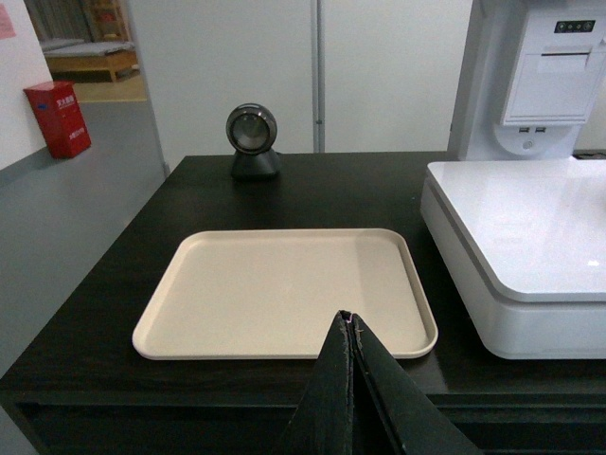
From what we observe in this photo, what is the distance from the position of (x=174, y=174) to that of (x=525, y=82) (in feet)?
2.039

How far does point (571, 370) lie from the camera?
0.345m

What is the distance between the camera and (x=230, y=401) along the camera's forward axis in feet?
1.118

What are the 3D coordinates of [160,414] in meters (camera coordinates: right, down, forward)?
(-0.143, 0.168, 0.352)

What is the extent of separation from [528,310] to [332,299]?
19.8 centimetres

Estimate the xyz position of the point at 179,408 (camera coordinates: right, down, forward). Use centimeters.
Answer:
(-12.3, 15.9, 34.7)

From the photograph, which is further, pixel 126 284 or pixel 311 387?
pixel 126 284

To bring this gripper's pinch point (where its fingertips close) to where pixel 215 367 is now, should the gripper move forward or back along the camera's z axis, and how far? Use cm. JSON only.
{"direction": "forward", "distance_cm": 26.2}

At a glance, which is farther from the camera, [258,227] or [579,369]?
[258,227]

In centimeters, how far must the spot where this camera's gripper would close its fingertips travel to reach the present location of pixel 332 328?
1.0

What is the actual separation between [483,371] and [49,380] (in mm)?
404

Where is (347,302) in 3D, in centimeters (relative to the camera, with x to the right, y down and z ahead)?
(3.8, 7.6, 42.9)

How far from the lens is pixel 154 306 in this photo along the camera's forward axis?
1.390 ft

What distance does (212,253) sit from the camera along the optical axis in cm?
52.0

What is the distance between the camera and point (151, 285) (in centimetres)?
46.7

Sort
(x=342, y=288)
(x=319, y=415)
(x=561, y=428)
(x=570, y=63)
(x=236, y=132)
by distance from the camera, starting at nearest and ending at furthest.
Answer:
(x=319, y=415) < (x=561, y=428) < (x=342, y=288) < (x=570, y=63) < (x=236, y=132)

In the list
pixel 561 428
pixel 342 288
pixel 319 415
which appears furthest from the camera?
pixel 342 288

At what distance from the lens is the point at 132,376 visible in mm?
354

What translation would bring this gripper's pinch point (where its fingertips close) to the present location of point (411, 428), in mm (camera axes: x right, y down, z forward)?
(8, 9, -38)

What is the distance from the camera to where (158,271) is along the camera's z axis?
0.492m

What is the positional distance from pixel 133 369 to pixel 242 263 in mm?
184

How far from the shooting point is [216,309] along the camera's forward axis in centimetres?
42.6

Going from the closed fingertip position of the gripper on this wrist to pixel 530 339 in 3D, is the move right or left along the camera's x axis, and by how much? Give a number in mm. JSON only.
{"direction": "right", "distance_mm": 179}

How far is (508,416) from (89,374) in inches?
15.29

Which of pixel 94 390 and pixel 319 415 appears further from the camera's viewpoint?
pixel 94 390

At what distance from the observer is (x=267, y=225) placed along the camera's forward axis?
0.584 metres

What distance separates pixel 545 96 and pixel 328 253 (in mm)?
378
